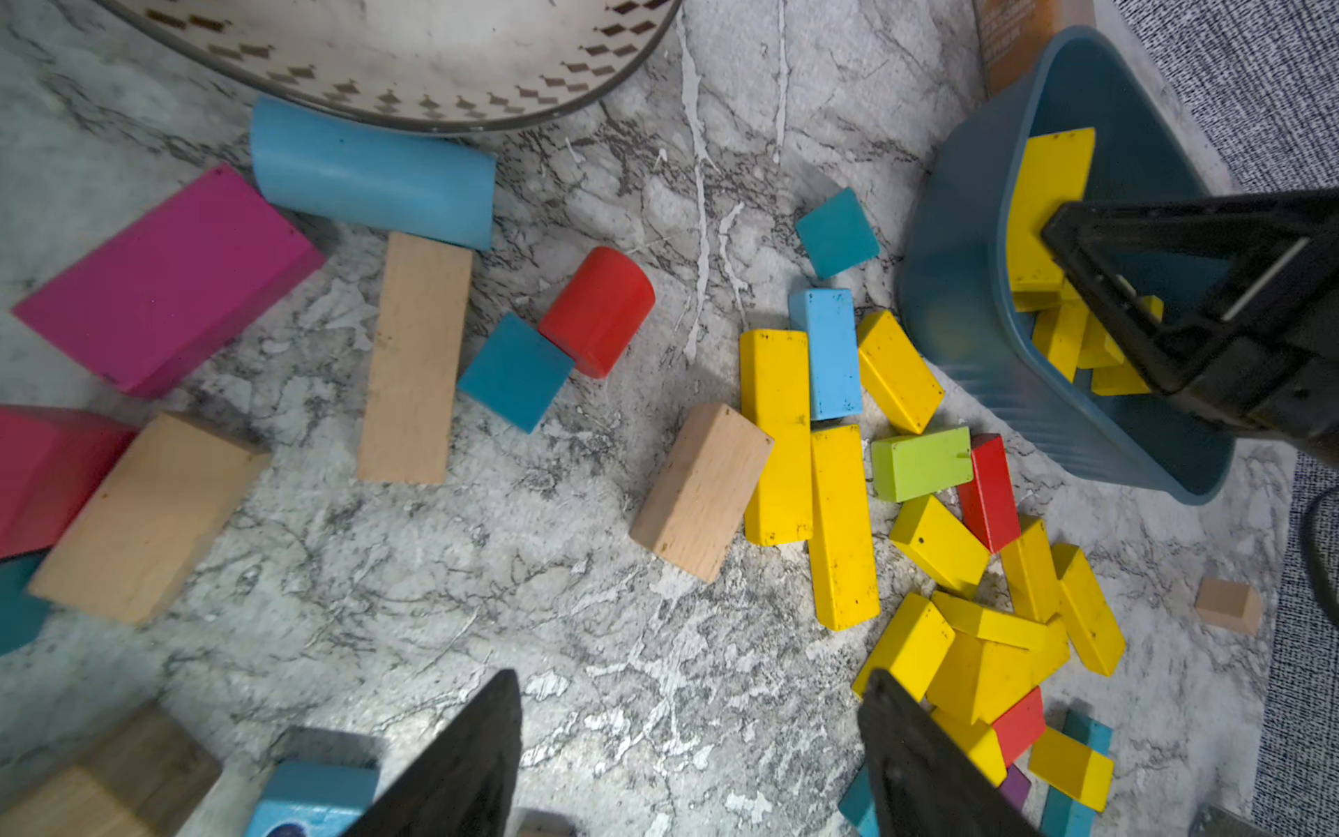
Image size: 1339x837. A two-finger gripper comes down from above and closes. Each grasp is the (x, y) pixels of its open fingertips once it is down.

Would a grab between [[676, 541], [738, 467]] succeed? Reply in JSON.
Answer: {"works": false, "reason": "too_narrow"}

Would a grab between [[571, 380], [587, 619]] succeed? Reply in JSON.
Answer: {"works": false, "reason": "misses"}

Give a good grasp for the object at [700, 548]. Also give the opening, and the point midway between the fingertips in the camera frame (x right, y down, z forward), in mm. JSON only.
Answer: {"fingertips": [[683, 376], [697, 591]], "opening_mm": 84, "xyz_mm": [3, 23, 195]}

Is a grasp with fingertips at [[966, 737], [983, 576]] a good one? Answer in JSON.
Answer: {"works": false, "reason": "blocked"}

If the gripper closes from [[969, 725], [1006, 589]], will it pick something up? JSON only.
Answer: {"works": false, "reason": "blocked"}

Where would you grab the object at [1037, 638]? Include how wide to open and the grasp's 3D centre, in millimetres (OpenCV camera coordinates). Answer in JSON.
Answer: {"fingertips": [[935, 724], [969, 583]], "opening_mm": 70, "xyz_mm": [141, 111, 246]}

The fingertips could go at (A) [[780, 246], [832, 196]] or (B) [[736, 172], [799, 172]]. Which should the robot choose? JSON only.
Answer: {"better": "A", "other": "misses"}

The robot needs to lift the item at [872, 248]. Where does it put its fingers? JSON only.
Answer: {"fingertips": [[799, 313], [835, 179]]}

